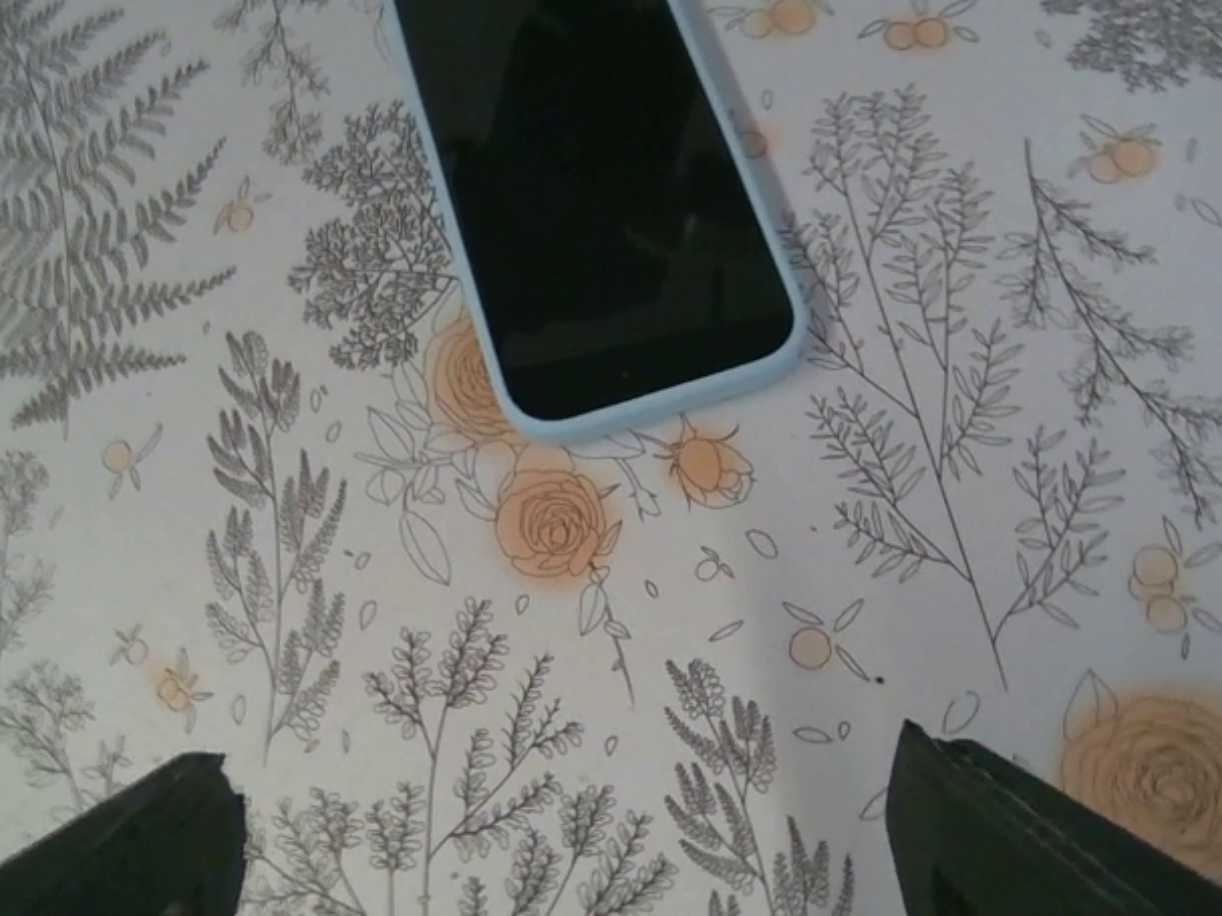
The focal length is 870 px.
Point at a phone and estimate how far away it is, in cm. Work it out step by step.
Pixel: (584, 182)
Edges: (447, 233), (744, 144)
Size in the image = sqrt((744 - 447)^2 + (233 - 144)^2) = 310 px
Real size: about 7.7 cm
Depth = focal length * real size / size in the image = 870 * 7.7 / 310 = 21.6 cm
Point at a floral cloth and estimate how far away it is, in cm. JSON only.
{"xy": [13, 506], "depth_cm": 22.3}
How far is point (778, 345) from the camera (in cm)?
19.9
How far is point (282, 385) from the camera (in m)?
0.224
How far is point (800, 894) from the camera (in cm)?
17.9
